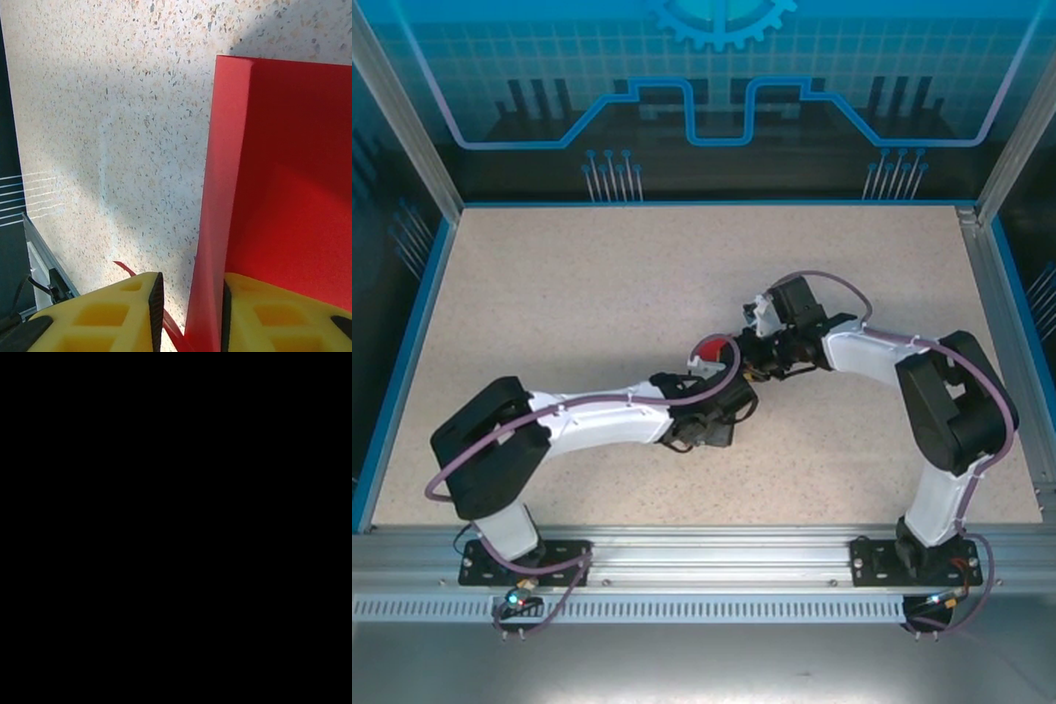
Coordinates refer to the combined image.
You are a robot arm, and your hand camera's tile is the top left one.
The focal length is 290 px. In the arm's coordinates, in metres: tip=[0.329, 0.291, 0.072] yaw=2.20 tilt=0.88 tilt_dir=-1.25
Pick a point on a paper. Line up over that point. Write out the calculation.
Paper: pixel (301, 184)
Spot straight below the gripper: (269, 243)
Offset right in the image: about 0.011 m
Offset up in the image: about 0.028 m
Image right, in the arm's axes = (cos(yaw), sin(yaw)) = (cos(2.20), sin(2.20)) = (-0.589, 0.808)
Image up, in the arm's axes = (-sin(yaw), cos(yaw)) = (-0.808, -0.589)
Move = offset right * image right + offset up * image up = 0.011 * (-0.589, 0.808) + 0.028 * (-0.808, -0.589) = (-0.029, -0.008) m
Goal = tip + move = (0.329, 0.291) + (-0.029, -0.008) = (0.300, 0.283) m
Length of the move = sqrt((-0.029)^2 + (-0.008)^2) = 0.030 m
Lined up to begin with (within 0.02 m)? 0.030 >= 0.02, so no
